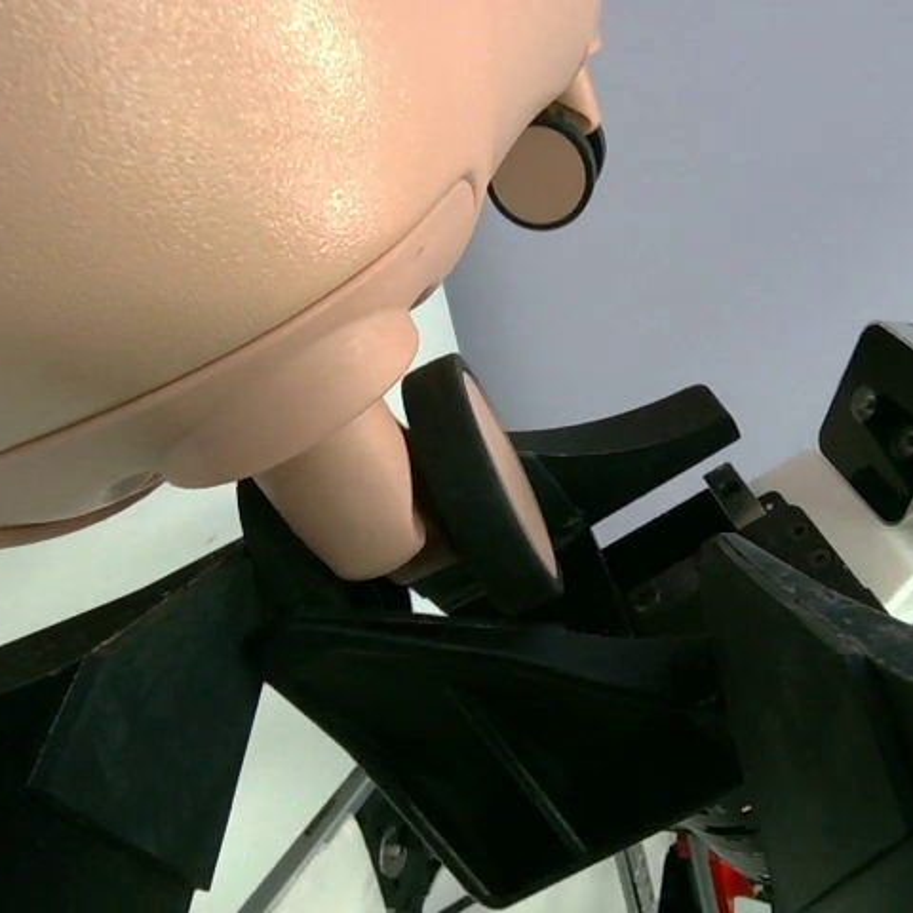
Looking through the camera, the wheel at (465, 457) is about 13 cm away.
